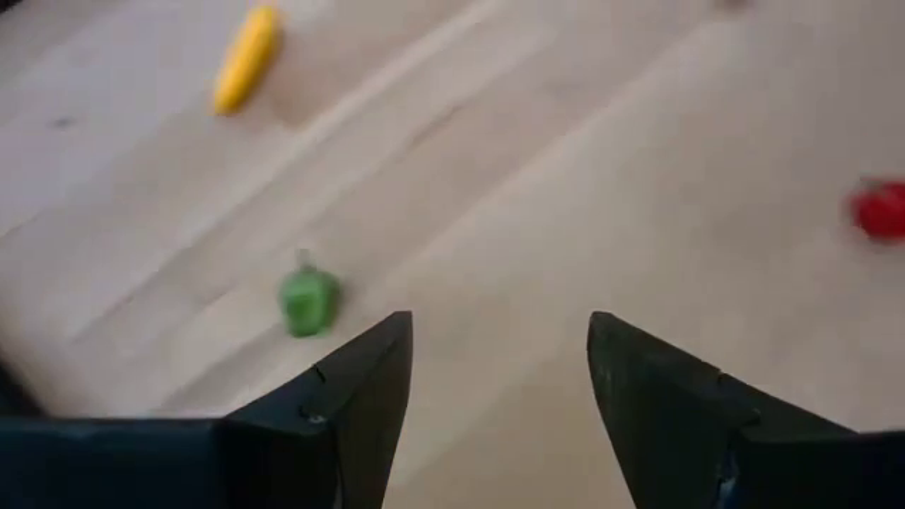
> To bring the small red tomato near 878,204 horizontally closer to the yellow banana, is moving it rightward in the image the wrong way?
Yes
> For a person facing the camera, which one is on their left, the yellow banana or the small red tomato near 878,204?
The small red tomato
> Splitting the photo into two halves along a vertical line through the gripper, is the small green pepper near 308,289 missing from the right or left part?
Right
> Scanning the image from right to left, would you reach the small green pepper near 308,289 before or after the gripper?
After
